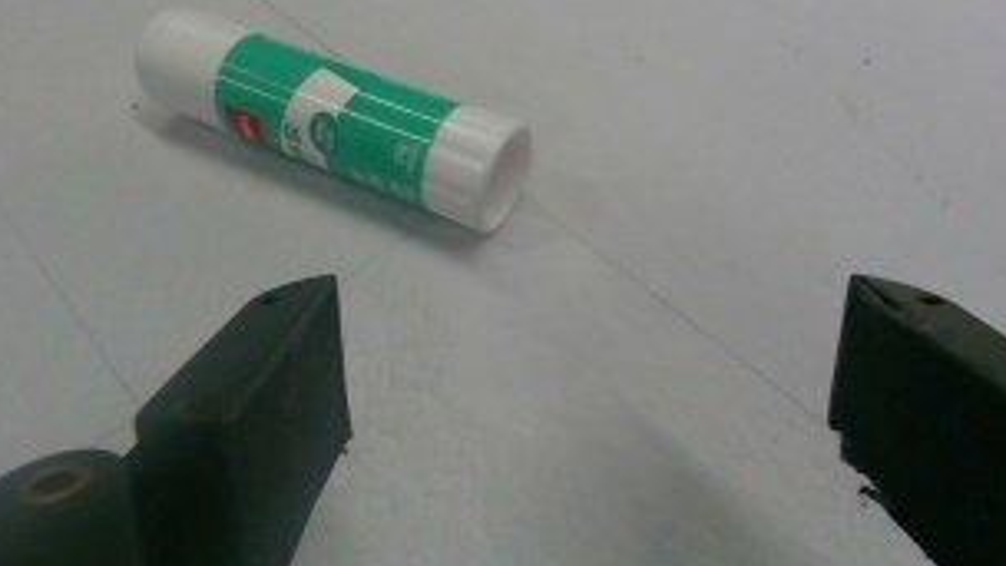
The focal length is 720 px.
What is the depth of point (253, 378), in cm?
7.0
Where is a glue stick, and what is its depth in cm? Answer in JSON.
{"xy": [435, 153], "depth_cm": 15.0}
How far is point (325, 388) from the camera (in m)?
0.09
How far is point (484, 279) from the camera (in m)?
0.16
